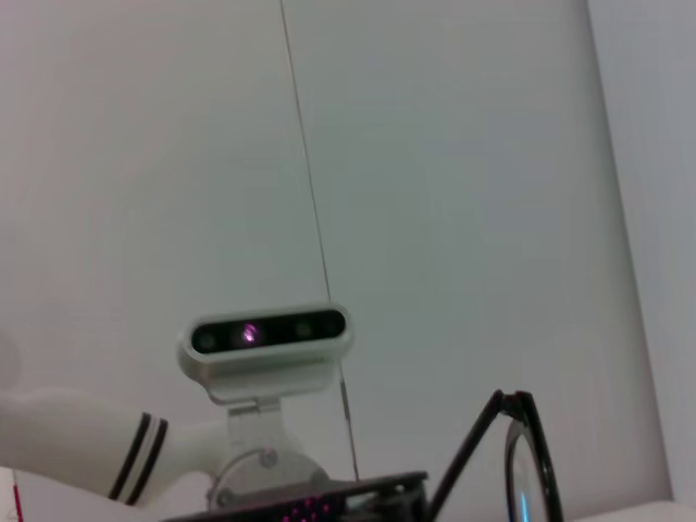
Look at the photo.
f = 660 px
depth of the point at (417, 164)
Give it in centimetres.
76.6 centimetres
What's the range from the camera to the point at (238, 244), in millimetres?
736 millimetres
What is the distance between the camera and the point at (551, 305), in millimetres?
793 millimetres
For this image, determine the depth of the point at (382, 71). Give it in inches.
29.8 inches
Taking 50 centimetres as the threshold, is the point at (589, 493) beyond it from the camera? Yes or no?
yes
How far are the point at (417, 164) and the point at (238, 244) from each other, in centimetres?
22.5 centimetres
